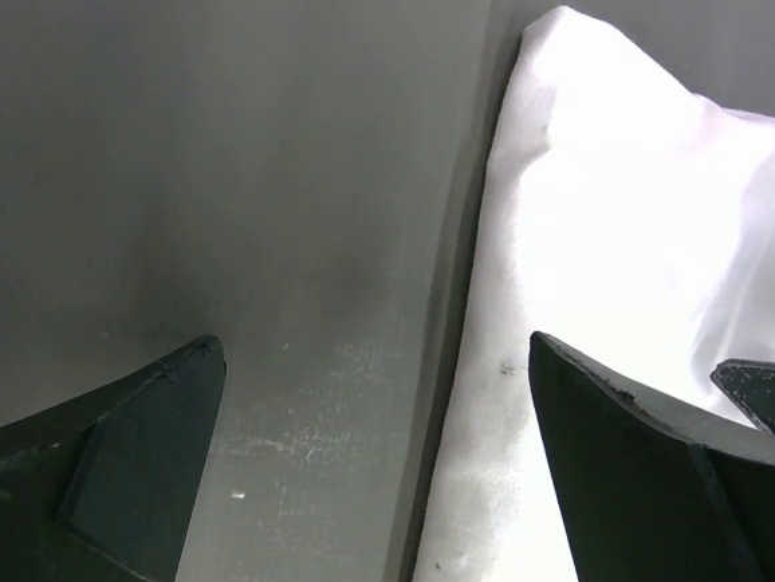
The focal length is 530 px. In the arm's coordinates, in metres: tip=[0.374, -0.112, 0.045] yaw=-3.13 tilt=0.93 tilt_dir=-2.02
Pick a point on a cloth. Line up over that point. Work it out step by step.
Cloth: at (636, 238)
Going straight down, the gripper lands at: (328, 331)
Offset right in the picture ≈ 0.111 m
Offset up in the picture ≈ 0.031 m
Picture right, in the arm's axes = (cos(yaw), sin(yaw)) = (cos(-3.13), sin(-3.13)) = (-1.000, -0.012)
Picture up, in the arm's axes = (-sin(yaw), cos(yaw)) = (0.012, -1.000)
Move = offset right · picture right + offset up · picture up = 0.111 · (-1.000, -0.012) + 0.031 · (0.012, -1.000) = (-0.111, -0.032) m
Target = tip + move = (0.374, -0.112) + (-0.111, -0.032) = (0.263, -0.144) m
Length of the move = √((-0.111)² + (-0.032)²) = 0.116 m
Lined up before moving (within 0.02 m)? 0.116 ≥ 0.02, so no
